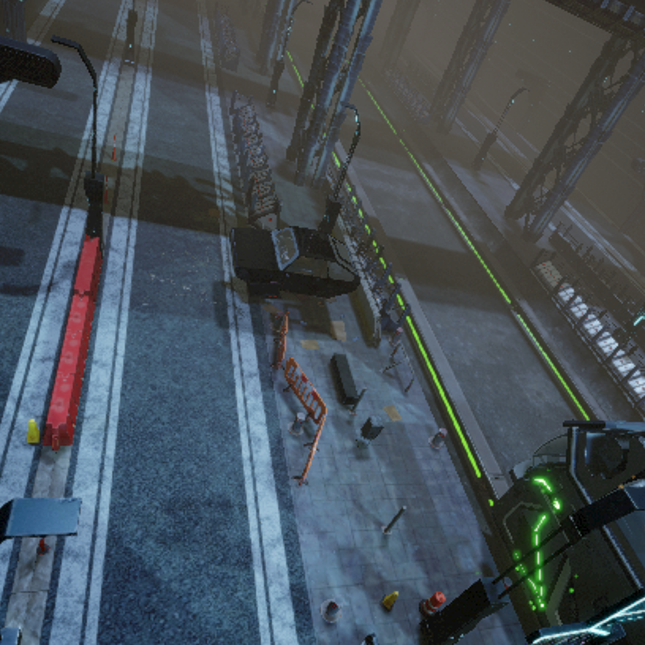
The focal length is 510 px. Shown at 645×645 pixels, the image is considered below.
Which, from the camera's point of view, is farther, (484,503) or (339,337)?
(339,337)

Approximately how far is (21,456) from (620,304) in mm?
26373

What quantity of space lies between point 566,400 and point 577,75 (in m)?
37.1

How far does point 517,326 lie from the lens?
77.7 ft

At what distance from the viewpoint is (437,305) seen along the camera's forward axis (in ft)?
74.6

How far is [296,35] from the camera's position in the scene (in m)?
53.6

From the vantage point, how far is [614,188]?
39.6 m

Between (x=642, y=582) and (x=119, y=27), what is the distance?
3769cm

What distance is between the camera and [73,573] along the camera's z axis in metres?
9.12

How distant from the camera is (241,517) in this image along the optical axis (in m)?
10.9

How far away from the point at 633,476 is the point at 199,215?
1656 cm

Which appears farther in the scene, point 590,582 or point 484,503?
point 484,503

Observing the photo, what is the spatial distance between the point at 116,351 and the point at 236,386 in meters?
3.17

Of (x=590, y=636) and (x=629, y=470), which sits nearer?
(x=590, y=636)

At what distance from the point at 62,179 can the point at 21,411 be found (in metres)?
10.4

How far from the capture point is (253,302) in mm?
16885

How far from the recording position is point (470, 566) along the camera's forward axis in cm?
1160

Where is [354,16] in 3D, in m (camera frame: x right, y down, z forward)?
(1.33, -11.51, 20.57)

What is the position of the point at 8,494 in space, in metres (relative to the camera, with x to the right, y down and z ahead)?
(-6.03, 3.37, 9.91)

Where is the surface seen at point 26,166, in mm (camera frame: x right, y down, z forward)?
(-10049, -5172, 18684)

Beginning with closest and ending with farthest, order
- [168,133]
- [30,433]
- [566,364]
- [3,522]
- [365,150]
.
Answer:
1. [3,522]
2. [30,433]
3. [566,364]
4. [168,133]
5. [365,150]

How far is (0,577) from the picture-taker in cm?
878

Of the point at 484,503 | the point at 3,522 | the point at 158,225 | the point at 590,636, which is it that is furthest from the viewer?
the point at 158,225
